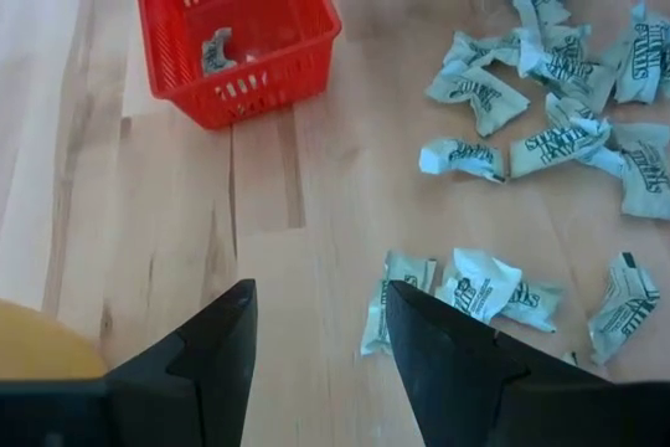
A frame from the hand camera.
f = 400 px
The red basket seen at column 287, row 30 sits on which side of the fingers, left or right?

left

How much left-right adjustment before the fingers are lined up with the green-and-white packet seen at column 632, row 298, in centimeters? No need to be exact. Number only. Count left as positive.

-14

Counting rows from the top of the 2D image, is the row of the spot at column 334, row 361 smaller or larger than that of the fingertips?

larger

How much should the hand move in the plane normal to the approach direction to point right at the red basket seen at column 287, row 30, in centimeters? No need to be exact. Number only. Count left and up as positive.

[1, 9]

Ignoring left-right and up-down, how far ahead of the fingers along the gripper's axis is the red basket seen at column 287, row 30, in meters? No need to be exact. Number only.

0.23

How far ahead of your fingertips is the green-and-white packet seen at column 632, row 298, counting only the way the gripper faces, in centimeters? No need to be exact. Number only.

6

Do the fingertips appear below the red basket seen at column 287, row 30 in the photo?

yes

